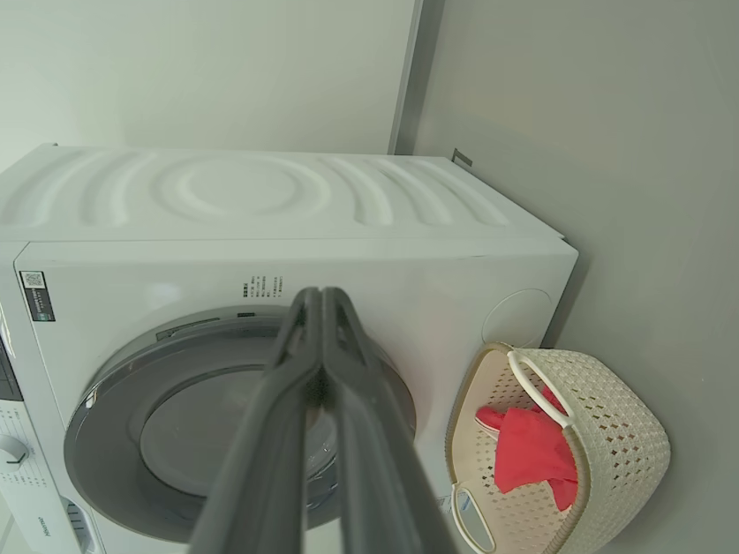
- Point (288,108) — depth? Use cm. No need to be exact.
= 98
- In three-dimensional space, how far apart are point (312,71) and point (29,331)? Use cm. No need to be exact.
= 80
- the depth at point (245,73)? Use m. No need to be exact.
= 0.92
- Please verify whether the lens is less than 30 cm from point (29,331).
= nope
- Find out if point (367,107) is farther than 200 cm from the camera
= nope
